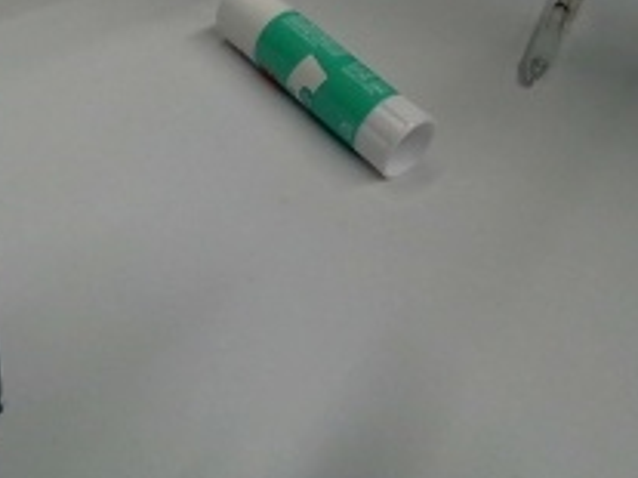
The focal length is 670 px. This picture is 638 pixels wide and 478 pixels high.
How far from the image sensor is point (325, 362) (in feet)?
0.579

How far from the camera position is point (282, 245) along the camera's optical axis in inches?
7.94

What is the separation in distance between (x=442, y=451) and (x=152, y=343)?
0.250 ft

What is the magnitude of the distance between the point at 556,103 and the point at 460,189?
0.101 meters

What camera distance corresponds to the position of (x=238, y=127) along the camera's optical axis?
23.5 cm

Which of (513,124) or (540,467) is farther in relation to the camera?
(513,124)

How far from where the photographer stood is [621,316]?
0.224 m

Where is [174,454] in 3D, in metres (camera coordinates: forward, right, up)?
(0.146, -0.032, -0.048)

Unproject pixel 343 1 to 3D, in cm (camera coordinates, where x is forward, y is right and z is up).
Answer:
(33.3, 1.2, 11.8)

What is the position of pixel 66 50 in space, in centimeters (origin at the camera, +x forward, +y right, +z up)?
(23.9, -9.4, 7.0)

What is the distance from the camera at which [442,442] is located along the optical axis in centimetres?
17.0

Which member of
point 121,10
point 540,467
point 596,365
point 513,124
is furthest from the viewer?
point 513,124

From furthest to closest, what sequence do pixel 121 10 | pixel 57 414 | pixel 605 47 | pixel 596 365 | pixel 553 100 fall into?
pixel 605 47 > pixel 553 100 > pixel 121 10 > pixel 596 365 > pixel 57 414

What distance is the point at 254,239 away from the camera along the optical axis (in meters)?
0.200

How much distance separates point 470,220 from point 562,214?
0.043 metres

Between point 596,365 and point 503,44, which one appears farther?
point 503,44

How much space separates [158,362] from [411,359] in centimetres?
6.9

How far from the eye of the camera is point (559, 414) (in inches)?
7.40

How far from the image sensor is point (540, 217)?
250mm

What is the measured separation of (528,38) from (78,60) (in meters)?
0.237

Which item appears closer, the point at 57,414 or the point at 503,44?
the point at 57,414

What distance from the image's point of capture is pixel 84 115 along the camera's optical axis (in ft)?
0.711
